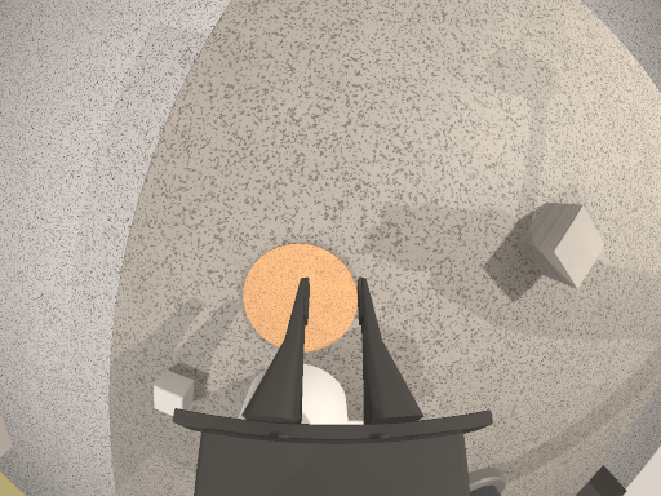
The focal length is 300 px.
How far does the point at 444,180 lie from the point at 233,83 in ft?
0.582

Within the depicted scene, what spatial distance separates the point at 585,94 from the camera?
0.196 meters

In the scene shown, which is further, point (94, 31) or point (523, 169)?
point (94, 31)

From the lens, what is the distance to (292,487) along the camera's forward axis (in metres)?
0.072

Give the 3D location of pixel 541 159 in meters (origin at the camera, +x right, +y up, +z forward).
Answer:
(0.184, 0.077, 0.208)

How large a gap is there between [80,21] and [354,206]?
1.479 m

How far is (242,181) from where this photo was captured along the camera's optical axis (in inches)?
8.19

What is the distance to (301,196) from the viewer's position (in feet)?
0.692

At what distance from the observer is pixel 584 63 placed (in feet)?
0.622

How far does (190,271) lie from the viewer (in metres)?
0.219

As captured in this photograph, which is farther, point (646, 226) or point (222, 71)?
point (646, 226)

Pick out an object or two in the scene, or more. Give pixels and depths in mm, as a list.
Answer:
- cube (563, 243): 172 mm
- coaster (279, 291): 218 mm

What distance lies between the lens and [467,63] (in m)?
0.194

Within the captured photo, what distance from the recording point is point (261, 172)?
0.207m

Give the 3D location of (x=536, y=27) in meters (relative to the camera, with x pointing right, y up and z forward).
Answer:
(0.201, 0.215, 0.185)

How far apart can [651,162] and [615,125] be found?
0.096m

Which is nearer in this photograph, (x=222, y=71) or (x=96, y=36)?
(x=222, y=71)

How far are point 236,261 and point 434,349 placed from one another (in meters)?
0.177
